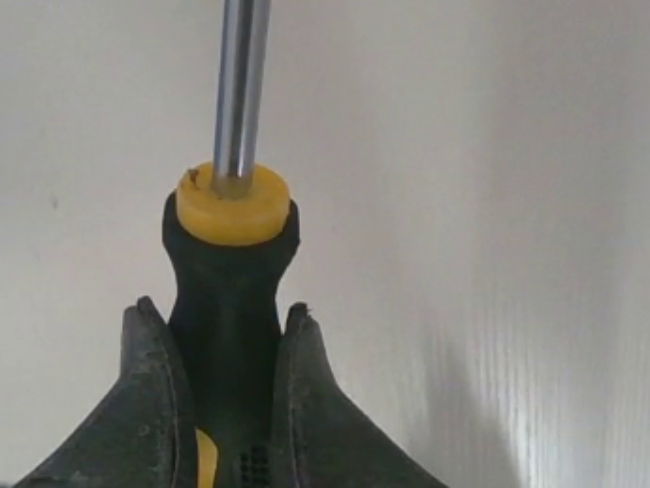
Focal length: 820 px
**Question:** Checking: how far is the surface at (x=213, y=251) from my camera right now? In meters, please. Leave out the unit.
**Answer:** 0.121

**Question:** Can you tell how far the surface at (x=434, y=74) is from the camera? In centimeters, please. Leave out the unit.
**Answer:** 31.9

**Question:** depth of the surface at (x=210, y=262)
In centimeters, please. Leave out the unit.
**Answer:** 12.1

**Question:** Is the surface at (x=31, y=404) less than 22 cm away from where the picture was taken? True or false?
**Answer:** false

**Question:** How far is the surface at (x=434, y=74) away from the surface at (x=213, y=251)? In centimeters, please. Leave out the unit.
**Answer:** 21.7

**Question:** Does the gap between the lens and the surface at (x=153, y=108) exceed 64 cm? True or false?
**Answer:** false

